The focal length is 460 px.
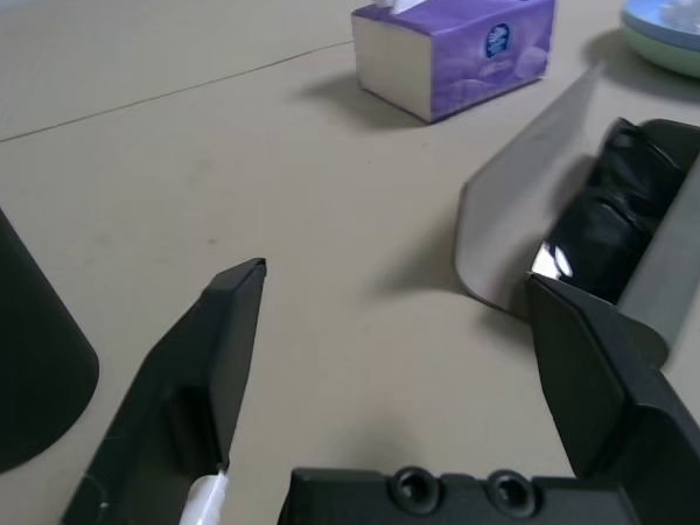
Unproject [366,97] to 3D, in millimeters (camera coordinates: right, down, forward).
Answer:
(14, -135, 372)

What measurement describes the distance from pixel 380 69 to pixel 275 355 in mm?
241

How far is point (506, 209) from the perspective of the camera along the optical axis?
24.2 cm

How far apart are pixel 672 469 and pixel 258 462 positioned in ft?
0.438

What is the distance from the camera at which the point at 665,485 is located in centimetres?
7.4

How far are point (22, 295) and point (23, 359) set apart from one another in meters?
0.023

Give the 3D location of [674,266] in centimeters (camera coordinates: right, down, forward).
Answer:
(12.7, 0.2, 17.5)

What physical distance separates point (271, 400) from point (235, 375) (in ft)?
0.309

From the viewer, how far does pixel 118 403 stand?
0.191 metres

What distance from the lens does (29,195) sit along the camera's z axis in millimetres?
320

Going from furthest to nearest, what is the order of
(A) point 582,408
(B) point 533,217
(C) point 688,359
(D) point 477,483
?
(B) point 533,217, (C) point 688,359, (A) point 582,408, (D) point 477,483

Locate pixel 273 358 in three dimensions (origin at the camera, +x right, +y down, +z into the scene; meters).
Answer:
(-0.033, 0.042, 0.200)

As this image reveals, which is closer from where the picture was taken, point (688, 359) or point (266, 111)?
point (688, 359)

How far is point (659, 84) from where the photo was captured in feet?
1.122

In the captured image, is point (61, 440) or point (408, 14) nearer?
point (61, 440)

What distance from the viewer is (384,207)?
0.268 m

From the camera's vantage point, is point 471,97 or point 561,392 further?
point 471,97

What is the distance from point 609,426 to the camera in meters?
0.082

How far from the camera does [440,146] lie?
12.20 inches

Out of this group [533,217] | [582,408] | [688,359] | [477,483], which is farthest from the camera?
[533,217]

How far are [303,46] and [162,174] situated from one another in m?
0.230

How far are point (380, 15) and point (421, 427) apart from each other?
0.280 metres

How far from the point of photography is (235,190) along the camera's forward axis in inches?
11.67
